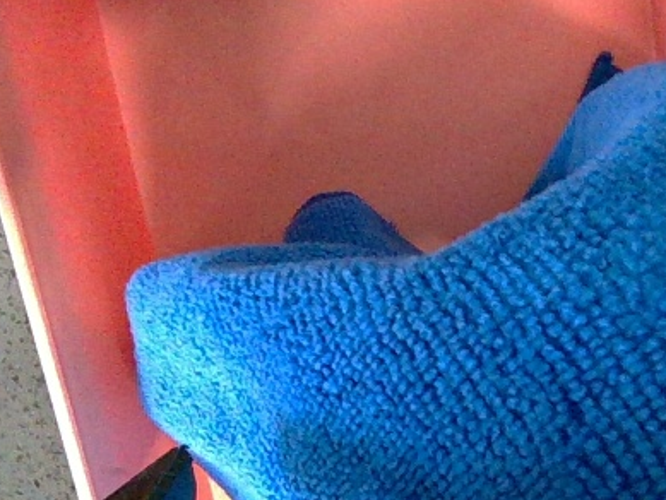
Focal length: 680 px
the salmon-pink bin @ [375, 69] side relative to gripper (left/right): left
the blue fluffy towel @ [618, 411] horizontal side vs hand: right
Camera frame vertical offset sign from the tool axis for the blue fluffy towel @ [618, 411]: up
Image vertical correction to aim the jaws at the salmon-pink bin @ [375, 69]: up
